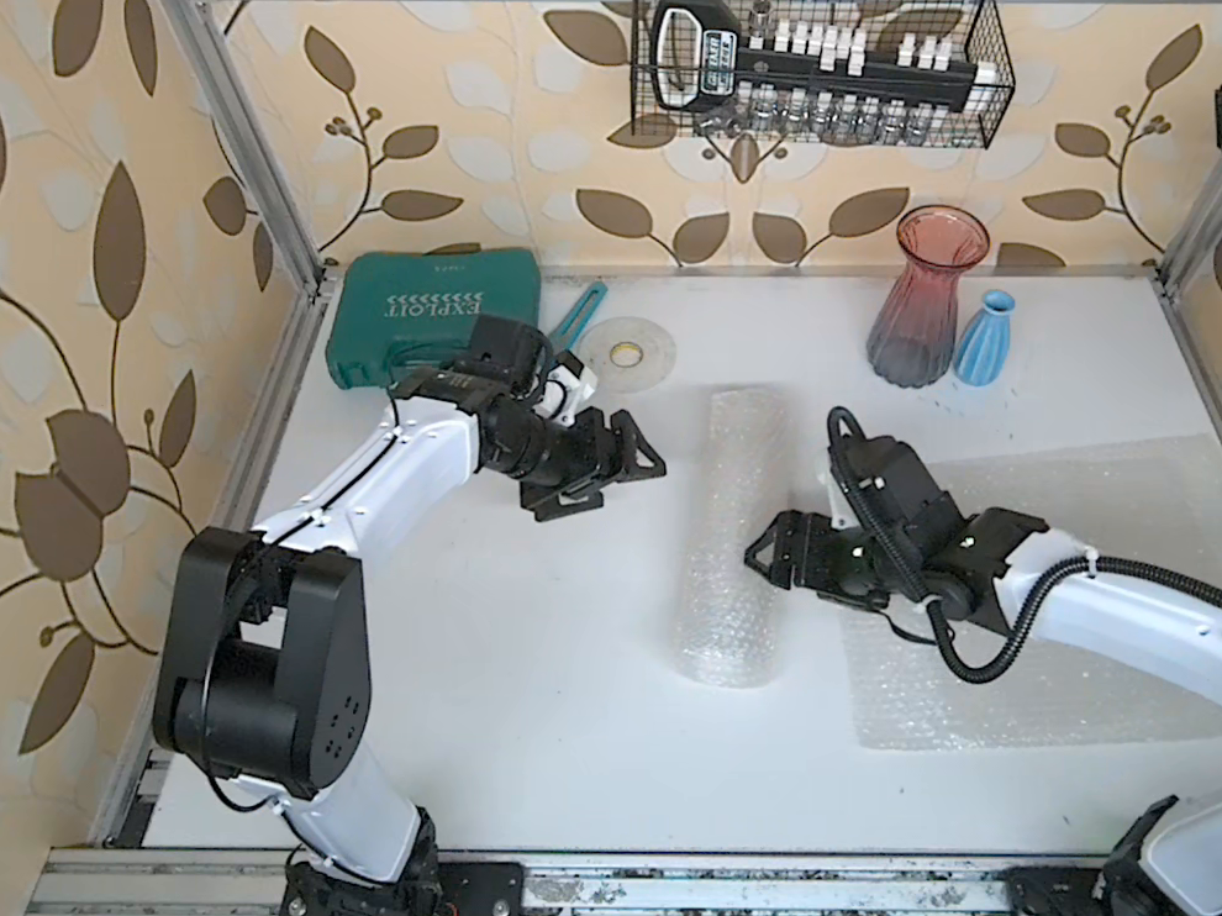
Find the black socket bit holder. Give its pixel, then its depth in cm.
(793, 75), 85.2 cm
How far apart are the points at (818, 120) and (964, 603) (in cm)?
48.9
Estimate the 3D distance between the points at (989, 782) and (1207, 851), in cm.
26.9
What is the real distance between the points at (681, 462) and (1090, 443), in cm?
48.0
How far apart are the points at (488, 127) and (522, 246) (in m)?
0.195
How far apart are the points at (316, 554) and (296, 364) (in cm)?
75.7
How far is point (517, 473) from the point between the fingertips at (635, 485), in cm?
14.7
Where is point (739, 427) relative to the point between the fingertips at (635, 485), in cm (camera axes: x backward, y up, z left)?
-8.9, 5.0, -10.7
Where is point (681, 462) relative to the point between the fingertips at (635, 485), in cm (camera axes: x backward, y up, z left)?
-15.2, 0.6, -4.5
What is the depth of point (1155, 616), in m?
0.523
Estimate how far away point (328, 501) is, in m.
0.526
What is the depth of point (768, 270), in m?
1.263
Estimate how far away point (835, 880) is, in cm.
78.3
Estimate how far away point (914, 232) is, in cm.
99.6
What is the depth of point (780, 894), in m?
0.767
